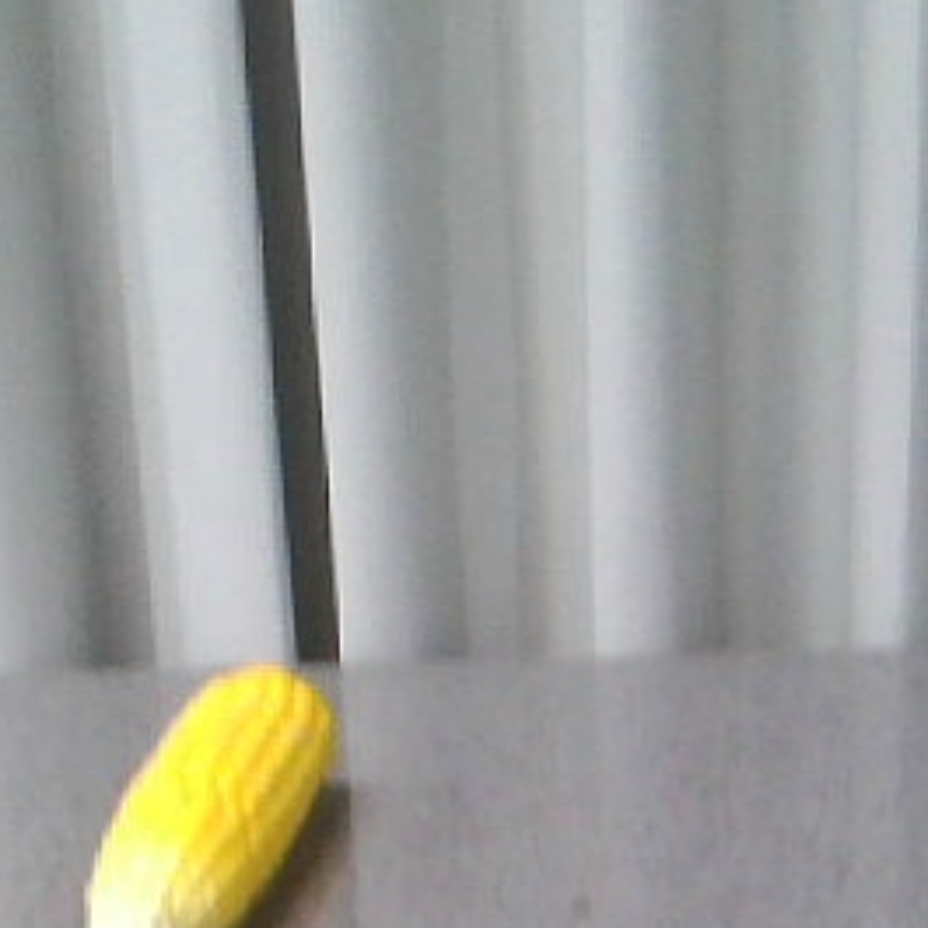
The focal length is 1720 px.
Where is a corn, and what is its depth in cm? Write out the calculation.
Position in the image: (215, 807)
Opposite edges: (132, 787), (272, 880)
Size in the image = √((272 − 132)² + (880 − 787)²) = 168 px
Real size ≈ 4.7 cm
Depth = focal length × real size ÷ size in the image = 1720 × 4.7 ÷ 168 = 48.1 cm
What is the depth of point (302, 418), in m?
0.752
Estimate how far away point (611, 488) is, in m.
0.729
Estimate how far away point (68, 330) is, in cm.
75.9
